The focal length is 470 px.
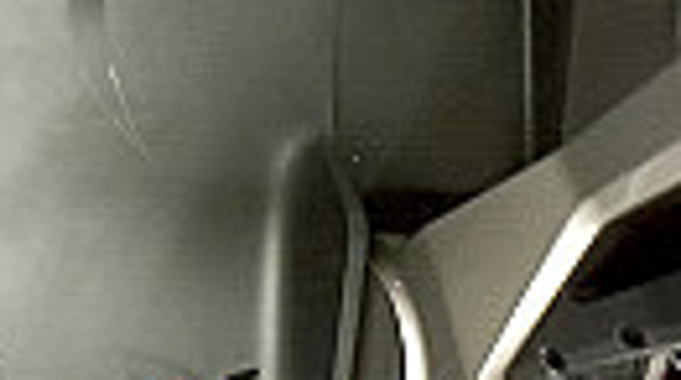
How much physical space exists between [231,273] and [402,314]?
0.323ft

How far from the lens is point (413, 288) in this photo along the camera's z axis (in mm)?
232

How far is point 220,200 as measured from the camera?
0.832 ft

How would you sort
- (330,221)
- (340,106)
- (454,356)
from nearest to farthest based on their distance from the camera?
(454,356) < (330,221) < (340,106)

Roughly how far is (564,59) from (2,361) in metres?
0.410

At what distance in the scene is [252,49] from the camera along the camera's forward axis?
0.841 ft

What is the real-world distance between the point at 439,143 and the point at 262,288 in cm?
17.4

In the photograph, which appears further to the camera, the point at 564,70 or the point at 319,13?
the point at 564,70

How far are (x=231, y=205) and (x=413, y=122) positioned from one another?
0.503 feet

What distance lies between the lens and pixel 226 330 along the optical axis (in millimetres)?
259

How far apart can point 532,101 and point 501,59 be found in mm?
43

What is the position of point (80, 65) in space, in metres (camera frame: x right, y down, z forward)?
(-0.125, -0.060, 0.221)

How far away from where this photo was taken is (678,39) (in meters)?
0.413

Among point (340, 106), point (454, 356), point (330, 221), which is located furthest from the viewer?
point (340, 106)

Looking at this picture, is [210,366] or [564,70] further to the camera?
[564,70]

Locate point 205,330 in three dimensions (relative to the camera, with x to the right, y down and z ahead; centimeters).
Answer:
(-7.6, 7.9, 25.4)

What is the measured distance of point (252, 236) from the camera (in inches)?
10.32

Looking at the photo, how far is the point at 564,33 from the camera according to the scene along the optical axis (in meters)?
0.366

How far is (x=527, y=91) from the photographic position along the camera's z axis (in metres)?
0.387

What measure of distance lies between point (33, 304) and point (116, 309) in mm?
38

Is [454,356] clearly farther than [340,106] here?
No

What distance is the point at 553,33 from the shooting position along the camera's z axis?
0.372 meters

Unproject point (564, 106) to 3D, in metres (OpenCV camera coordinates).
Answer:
(0.173, -0.064, 0.367)
